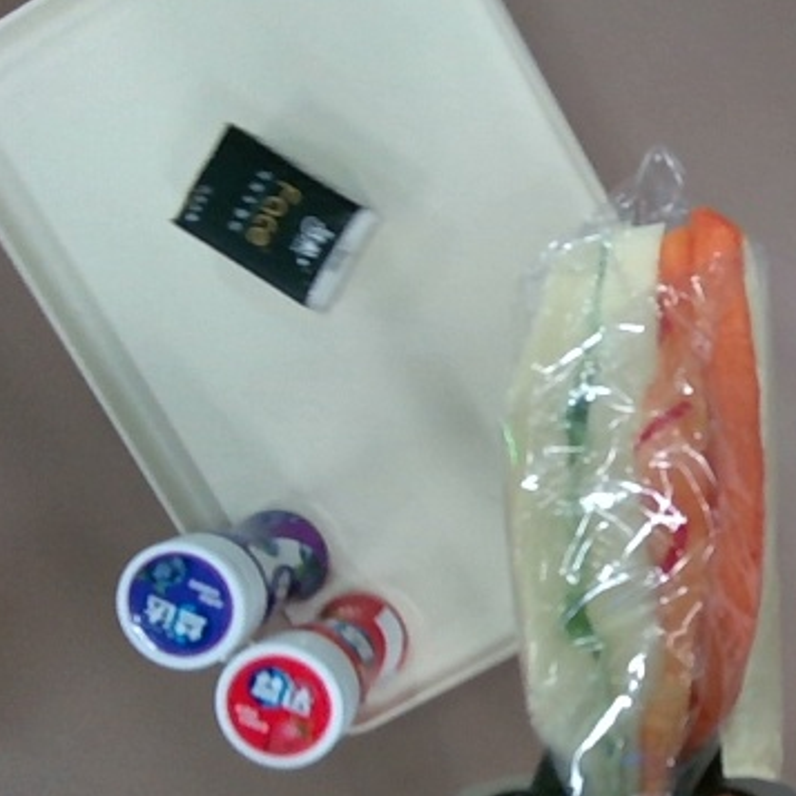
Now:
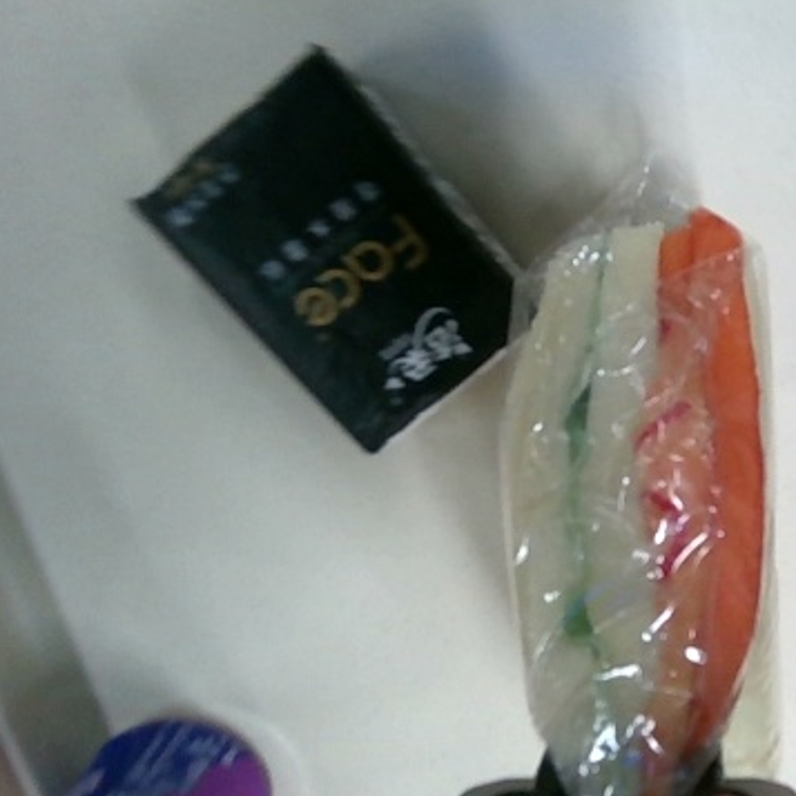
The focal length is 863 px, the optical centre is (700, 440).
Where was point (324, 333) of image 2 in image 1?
[265, 248]
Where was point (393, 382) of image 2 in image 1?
[301, 261]
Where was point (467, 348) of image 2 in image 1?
[332, 234]
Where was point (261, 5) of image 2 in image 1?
[213, 125]
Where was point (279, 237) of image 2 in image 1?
[233, 209]
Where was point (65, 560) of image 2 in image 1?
[192, 435]
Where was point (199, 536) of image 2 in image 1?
[251, 400]
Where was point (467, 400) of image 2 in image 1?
[358, 281]
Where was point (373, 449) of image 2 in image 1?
[304, 299]
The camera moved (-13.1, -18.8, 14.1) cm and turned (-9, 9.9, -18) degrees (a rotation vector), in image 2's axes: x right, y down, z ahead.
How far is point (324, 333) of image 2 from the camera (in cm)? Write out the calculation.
In image 1: (265, 248)
Lens distortion: small
With the camera's turn undone = (265, 248) rotated by (9, -9.9, 18) degrees = (145, -106)
Parallax in y = -106 − 333 = -439 px
Pixels from centre = -106 − 440 = -546 px
Depth = (focal length × move down − pixels from centre × move ahead) ÷ parallax = (863 × (-18.8) − (-546) × 14.1) ÷ (-439) = (-16224.4 − (-7698.6)) ÷ (-439) = -8525.8 ÷ (-439) = 19.4 cm
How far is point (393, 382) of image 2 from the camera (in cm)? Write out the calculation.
In image 1: (301, 261)
Lens distortion: small
With the camera's turn undone = (301, 261) rotated by (9, -9.9, 18) degrees = (186, -73)
Parallax in y = -73 − 382 = -455 px
Pixels from centre = -73 − 440 = -513 px
Depth = (focal length × move down − pixels from centre × move ahead) ÷ parallax = (863 × (-18.8) − (-513) × 14.1) ÷ (-455) = (-16224.4 − (-7233.3)) ÷ (-455) = -8991.1 ÷ (-455) = 19.8 cm
